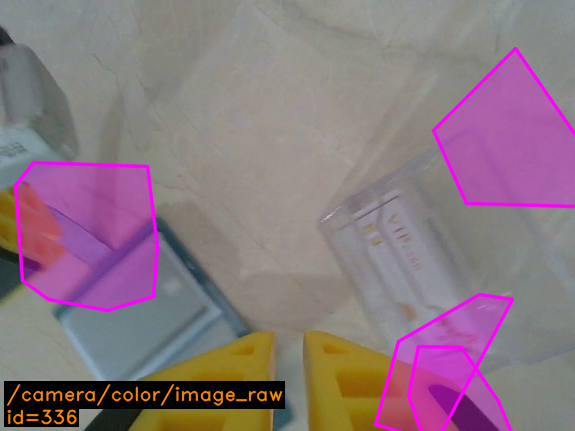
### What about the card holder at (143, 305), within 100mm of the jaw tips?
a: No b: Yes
a

